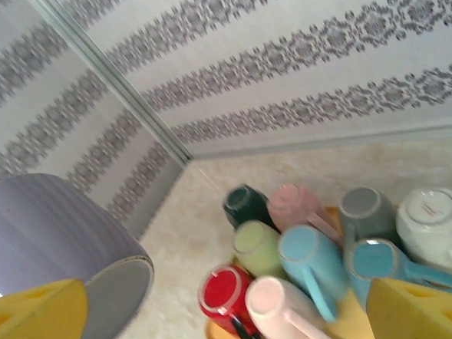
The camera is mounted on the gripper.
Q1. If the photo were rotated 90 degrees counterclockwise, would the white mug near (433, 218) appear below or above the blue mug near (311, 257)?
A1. above

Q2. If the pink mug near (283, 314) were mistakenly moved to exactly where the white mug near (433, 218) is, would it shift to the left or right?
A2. right

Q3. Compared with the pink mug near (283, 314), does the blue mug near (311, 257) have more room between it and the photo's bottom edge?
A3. yes

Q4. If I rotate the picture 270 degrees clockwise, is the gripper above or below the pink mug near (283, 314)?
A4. below

